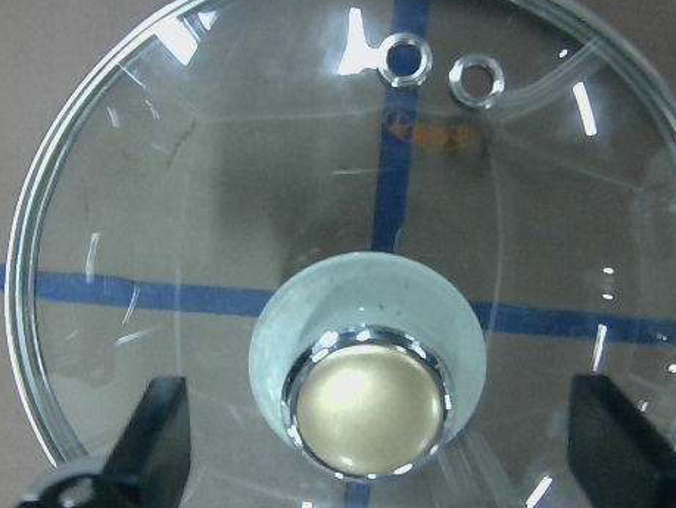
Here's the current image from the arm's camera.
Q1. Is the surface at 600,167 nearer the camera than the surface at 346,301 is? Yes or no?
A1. no

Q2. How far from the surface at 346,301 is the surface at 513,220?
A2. 8.9 cm

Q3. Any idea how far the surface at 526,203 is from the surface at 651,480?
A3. 13.1 cm

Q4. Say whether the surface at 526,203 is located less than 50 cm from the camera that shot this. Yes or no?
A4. yes

